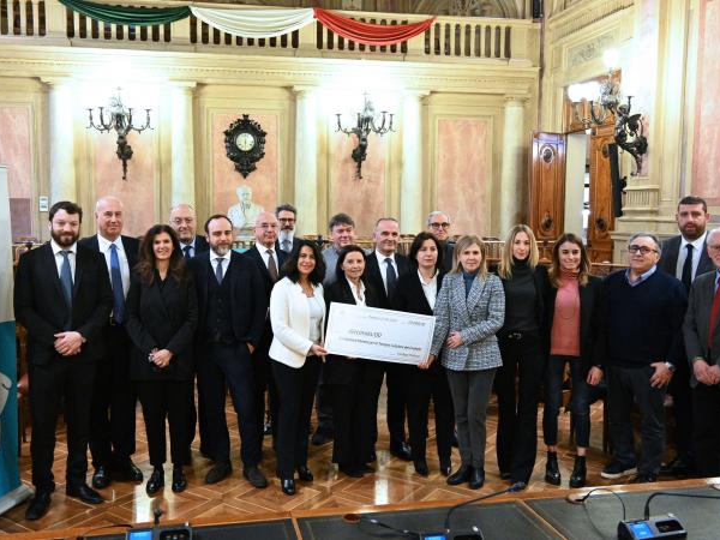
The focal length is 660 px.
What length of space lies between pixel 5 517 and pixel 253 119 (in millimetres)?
7465

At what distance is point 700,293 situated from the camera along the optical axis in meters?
3.81

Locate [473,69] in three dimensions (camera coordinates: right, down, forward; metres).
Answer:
(1.75, -3.12, 10.38)

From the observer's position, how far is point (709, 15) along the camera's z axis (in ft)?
23.5

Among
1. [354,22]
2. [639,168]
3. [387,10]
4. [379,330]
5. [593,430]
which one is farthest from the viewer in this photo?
[387,10]

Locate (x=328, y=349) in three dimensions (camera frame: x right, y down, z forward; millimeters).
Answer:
(-181, 452, 3755)

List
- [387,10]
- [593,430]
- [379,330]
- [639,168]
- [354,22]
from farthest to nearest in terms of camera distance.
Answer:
[387,10] > [354,22] > [639,168] > [593,430] > [379,330]

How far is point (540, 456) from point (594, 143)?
6.38 metres

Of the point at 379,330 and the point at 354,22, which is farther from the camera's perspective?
the point at 354,22

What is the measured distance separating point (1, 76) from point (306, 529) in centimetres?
935

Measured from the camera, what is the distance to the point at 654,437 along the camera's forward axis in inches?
154

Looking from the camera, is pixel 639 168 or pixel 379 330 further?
pixel 639 168

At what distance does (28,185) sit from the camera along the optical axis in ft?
31.1

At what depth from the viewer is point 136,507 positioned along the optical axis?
367cm

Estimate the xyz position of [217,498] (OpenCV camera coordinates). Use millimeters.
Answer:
(-824, 1324, 3811)

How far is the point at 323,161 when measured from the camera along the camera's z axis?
33.9 feet

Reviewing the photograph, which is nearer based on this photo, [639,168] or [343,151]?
[639,168]

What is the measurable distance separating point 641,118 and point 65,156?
7721mm

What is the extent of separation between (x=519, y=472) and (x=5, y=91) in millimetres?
8785

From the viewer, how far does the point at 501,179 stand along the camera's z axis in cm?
1084

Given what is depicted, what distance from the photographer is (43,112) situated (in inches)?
371

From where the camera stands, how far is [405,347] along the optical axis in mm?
3865

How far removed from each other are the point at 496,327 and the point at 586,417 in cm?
87
